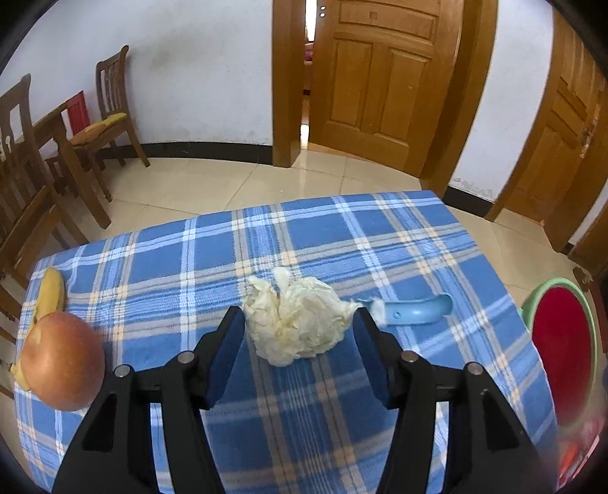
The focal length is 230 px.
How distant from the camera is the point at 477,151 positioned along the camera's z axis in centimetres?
84.1

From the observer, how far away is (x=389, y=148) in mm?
1247

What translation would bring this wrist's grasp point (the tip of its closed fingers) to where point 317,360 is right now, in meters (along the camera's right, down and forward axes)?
(0.011, 0.035, 0.008)

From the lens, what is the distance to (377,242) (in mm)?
204

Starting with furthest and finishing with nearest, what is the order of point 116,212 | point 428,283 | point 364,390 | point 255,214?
1. point 116,212
2. point 255,214
3. point 428,283
4. point 364,390

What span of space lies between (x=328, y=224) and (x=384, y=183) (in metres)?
1.158

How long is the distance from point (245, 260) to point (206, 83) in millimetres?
1262

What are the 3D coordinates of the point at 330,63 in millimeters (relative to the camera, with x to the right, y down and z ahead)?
(168, -1071, 1010)

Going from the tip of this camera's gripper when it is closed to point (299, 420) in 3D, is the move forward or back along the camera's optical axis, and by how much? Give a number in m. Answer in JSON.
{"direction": "back", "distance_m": 0.018}

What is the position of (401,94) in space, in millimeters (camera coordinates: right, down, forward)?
(542, -855, 976)

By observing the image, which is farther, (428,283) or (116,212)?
(116,212)

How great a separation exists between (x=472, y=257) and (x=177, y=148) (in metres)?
1.646

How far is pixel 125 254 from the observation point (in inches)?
7.06

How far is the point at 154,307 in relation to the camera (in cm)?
15.1

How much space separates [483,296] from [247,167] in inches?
51.56

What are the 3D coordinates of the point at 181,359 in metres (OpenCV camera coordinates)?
(-0.044, 0.040, 0.072)

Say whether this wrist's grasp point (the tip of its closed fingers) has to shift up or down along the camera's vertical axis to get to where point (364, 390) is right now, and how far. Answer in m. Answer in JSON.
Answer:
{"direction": "down", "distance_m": 0.053}

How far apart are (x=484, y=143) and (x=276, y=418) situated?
4.293 feet

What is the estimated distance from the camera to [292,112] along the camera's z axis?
3.482 ft

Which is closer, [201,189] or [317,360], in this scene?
[317,360]

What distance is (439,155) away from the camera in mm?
998

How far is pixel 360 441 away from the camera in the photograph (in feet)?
0.339

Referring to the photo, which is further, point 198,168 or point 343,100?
point 198,168

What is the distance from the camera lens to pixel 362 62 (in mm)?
936

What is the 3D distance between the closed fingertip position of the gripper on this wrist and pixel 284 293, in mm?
14

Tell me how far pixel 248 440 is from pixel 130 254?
18.7cm

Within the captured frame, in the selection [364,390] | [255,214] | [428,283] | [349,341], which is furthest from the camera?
[255,214]
